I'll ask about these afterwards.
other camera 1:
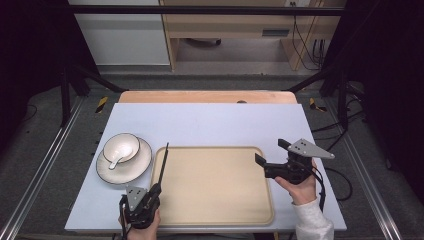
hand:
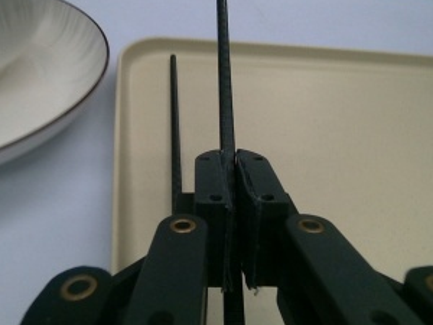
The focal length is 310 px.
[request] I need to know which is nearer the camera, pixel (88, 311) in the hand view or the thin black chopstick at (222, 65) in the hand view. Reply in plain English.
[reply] Pixel (88, 311) in the hand view and the thin black chopstick at (222, 65) in the hand view differ in depth, and the closer of them is pixel (88, 311) in the hand view.
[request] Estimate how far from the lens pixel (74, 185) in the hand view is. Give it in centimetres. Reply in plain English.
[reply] From the lens, pixel (74, 185) in the hand view is about 15.1 centimeters away.
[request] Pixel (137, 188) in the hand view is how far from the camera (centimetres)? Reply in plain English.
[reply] The estimated depth of pixel (137, 188) in the hand view from the camera is 15.4 centimeters.
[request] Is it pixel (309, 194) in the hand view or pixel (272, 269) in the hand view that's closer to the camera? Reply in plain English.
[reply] Looking at pixel (309, 194) in the hand view and pixel (272, 269) in the hand view, the camera sits closer to pixel (272, 269) in the hand view.
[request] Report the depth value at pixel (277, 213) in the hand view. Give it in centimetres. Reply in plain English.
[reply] From where the picture was taken, pixel (277, 213) in the hand view is about 7.8 centimeters away.
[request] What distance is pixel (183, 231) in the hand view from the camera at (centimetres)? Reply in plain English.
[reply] Measured from the camera, pixel (183, 231) in the hand view is 6.9 centimeters away.
